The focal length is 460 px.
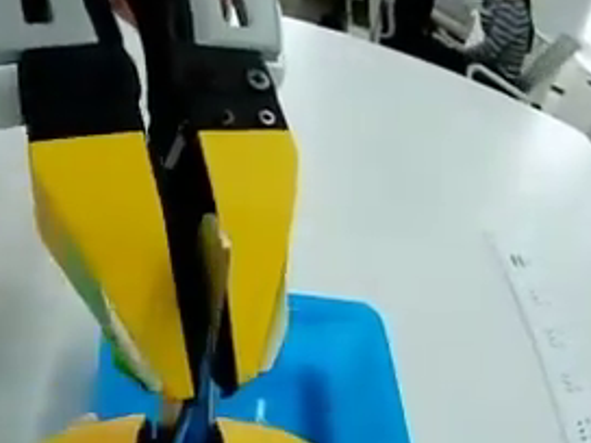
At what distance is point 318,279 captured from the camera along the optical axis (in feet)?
0.956

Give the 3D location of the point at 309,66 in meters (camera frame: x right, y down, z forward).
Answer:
(0.024, -0.194, 0.557)

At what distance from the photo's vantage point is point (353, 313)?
212 mm

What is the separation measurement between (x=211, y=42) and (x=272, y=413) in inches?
6.98

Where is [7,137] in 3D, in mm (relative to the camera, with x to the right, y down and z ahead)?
(-206, -62, 282)

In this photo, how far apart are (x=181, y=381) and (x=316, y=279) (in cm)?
22.3

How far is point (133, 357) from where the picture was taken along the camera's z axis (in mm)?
68

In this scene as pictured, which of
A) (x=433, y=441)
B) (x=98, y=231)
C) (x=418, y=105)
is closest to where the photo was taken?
(x=98, y=231)

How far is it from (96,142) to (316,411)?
0.619 feet

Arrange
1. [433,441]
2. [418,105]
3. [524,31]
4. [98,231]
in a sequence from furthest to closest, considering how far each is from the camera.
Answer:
[524,31], [418,105], [433,441], [98,231]

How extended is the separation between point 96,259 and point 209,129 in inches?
1.35

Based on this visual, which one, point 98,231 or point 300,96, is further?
point 300,96

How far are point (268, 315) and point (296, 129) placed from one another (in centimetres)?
35.7

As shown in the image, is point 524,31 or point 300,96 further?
point 524,31

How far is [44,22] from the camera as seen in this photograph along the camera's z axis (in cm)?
7.8

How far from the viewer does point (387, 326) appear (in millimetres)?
283

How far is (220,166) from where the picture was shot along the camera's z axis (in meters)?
0.084

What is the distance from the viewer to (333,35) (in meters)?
0.695

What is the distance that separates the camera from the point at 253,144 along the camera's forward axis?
8.9cm

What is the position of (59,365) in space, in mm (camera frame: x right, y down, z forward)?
(-107, 70, 187)

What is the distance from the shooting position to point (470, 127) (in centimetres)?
60.4

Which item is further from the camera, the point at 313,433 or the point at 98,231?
the point at 313,433
